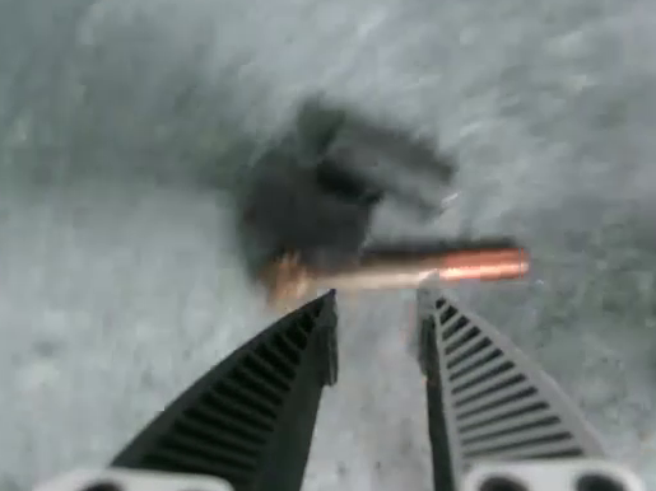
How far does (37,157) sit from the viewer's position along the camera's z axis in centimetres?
16.0

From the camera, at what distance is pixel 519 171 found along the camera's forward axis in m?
0.168

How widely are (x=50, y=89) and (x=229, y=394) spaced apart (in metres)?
0.106

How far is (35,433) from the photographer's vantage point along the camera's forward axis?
16.8 centimetres

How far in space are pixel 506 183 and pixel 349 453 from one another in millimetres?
93

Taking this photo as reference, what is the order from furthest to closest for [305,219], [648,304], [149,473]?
[648,304]
[305,219]
[149,473]

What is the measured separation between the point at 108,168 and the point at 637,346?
16.6 cm

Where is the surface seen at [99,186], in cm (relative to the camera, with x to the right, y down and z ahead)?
(-6.3, -1.6, 16.2)

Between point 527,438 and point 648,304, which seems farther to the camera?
point 648,304

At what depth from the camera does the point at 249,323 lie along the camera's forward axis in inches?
6.65

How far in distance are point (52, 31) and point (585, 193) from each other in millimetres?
158

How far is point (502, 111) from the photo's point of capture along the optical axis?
0.545 ft

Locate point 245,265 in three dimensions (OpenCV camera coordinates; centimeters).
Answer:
(-2.4, 0.6, 16.7)

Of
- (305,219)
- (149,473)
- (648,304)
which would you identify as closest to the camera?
(149,473)

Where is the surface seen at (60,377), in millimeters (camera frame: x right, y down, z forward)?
(-75, 37, 167)

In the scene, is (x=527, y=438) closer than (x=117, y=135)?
Yes

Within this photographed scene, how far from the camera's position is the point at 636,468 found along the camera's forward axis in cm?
18.0

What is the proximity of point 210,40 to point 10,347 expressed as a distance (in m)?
0.102

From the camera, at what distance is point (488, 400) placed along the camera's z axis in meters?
0.095

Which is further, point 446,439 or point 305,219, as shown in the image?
point 305,219

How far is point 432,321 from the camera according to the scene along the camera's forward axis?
0.394ft

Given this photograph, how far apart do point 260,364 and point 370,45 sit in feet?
0.327

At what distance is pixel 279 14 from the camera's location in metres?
0.161
